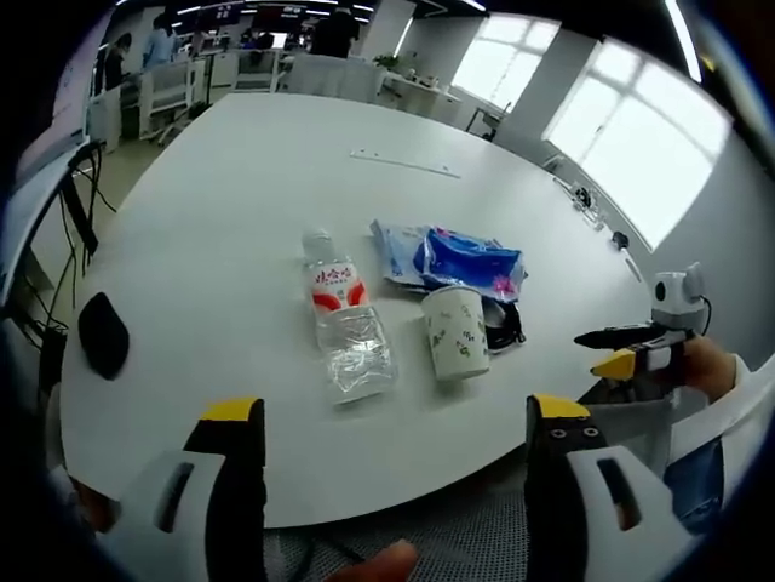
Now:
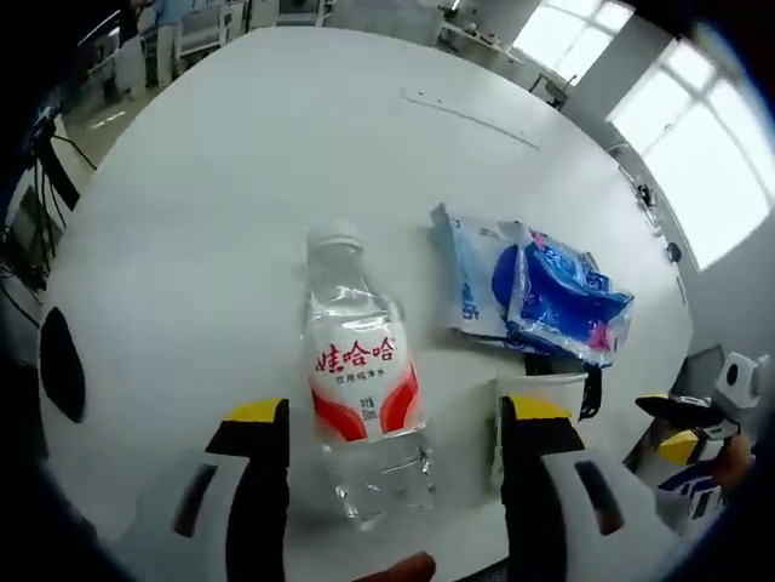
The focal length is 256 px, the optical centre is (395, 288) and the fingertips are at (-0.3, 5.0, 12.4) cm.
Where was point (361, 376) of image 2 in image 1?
[336, 282]
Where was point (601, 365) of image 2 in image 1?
[508, 301]
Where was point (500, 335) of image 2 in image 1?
[419, 284]
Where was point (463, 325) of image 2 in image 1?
[392, 277]
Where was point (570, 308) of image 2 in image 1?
[471, 267]
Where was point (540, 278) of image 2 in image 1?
[443, 251]
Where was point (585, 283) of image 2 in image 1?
[483, 251]
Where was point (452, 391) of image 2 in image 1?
[395, 321]
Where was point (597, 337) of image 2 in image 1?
[500, 285]
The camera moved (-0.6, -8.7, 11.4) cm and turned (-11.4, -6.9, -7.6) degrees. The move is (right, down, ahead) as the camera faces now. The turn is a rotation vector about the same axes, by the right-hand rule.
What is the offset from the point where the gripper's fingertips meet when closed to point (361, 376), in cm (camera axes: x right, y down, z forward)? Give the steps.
Match in image 1: (336, 282)
Lens distortion: small
With the camera's turn undone = (336, 282) rotated by (11.4, 6.9, 7.6) degrees = (371, 225)
Shift in y = 225 − 376 = -151 px
Pixels from centre = 225 − 288 = -63 px
Depth = (focal length × move down − pixels from centre × move ahead) / shift = (256 × (-8.7) − (-63) × 11.4) / (-151) = (-2227.2 − (-718.2)) / (-151) = -1509 / (-151) = 10.0 cm
Right of the camera ≈ -1.4 cm
Down from the camera ≈ 3.6 cm
From the fingertips = (right, down, depth) − fingertips = (-1.4, 3.6, 10.0) − (-0.3, 5.0, 12.4) = (-1.1, -1.4, -2.4) cm
If I closed now, would that point be between the fingertips? maybe
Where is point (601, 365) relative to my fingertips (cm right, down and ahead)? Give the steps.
Match in image 1: (508, 301)
Lens distortion: too large to triangulate
Depth by eye ≈ 16.3 cm
Right of the camera ≈ 18.1 cm
Down from the camera ≈ 6.8 cm
From the fingertips = (right, down, depth) − fingertips = (18.1, 6.8, 16.3) − (-0.3, 5.0, 12.4) = (18.4, 1.8, 3.9) cm
If I closed now, would that point be between the fingertips? no
